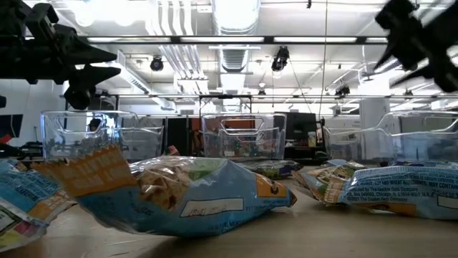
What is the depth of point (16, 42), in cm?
40.3
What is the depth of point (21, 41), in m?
0.413
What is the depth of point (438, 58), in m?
0.355
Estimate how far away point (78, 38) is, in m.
0.443
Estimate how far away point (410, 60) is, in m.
0.443
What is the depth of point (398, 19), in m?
0.389
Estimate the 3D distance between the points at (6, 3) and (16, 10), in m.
0.013
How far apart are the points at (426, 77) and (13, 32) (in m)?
0.704
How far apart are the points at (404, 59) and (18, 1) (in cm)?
69.9
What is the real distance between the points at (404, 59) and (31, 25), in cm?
61.9
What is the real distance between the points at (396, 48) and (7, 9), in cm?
63.1
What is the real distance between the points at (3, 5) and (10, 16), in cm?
1.7
